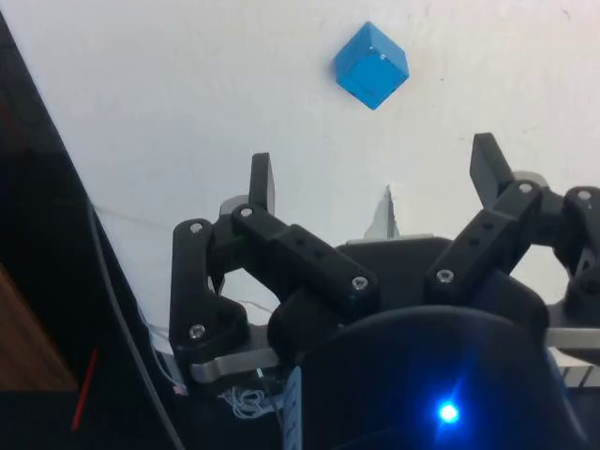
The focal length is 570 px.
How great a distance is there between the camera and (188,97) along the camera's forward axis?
1.999 ft

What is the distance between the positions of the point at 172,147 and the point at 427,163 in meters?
0.30

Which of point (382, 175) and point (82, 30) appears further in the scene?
point (382, 175)

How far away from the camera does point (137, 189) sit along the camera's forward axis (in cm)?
70.8

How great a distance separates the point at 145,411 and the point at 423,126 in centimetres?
82.9

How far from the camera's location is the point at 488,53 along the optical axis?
1.863 feet

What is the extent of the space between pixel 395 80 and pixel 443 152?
15.4cm

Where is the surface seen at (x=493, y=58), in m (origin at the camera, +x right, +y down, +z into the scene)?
(0.190, -0.175, 0.571)

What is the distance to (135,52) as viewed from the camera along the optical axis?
57.4cm

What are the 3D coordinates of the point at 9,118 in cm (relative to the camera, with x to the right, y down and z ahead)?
(-79.7, -31.8, 157.0)

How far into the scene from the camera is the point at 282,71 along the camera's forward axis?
586 millimetres

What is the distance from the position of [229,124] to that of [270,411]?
2.158ft

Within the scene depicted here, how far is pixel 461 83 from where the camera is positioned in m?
0.59

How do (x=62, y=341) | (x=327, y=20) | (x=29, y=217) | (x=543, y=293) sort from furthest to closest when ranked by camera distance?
(x=29, y=217) > (x=62, y=341) > (x=543, y=293) > (x=327, y=20)

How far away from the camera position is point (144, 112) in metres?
0.62

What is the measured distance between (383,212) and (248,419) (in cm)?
59.5

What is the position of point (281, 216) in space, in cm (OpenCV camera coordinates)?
(-2.6, -2.5, 73.6)

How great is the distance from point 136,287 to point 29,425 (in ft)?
1.63

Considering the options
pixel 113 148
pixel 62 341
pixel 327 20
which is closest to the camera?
pixel 327 20

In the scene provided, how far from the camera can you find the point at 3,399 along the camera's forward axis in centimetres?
116.0

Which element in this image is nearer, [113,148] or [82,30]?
[82,30]

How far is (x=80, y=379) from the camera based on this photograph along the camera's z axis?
1.18 meters

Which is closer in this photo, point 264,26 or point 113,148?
point 264,26
